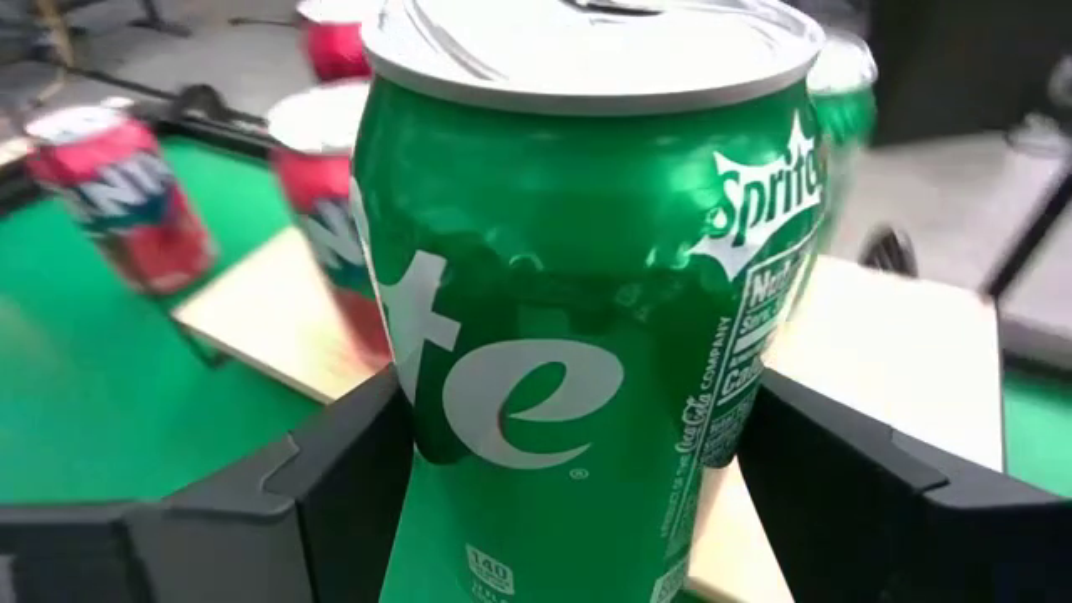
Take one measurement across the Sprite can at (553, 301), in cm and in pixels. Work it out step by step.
Physical size ≈ 5.4 cm
Opposite edges: (377, 301), (783, 301)
Size in the image = 783 − 377 = 406 px
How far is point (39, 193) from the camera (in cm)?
51.7
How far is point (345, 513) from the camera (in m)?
0.069
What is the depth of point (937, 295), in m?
0.276
